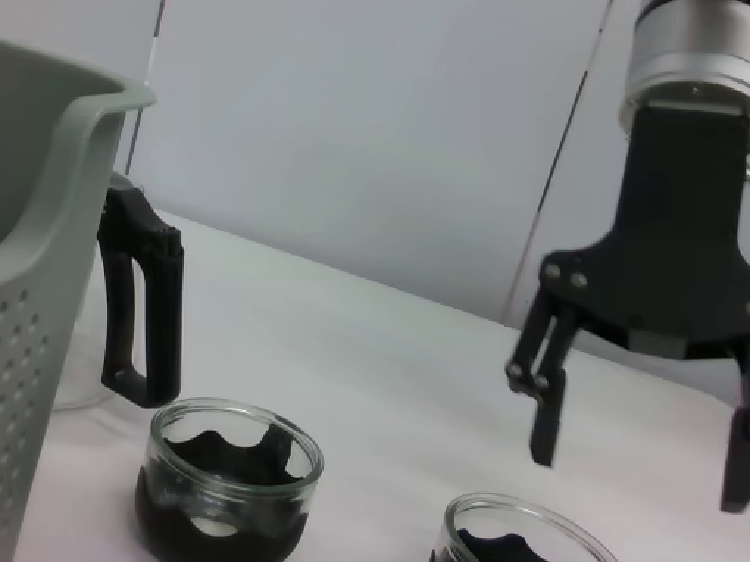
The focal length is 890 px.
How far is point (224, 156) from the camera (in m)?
0.870
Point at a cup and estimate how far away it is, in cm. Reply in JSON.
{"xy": [228, 474], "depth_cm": 38.7}
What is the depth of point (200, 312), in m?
0.656
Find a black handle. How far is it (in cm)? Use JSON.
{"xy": [134, 234], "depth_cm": 43.4}
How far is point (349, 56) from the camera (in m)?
0.824
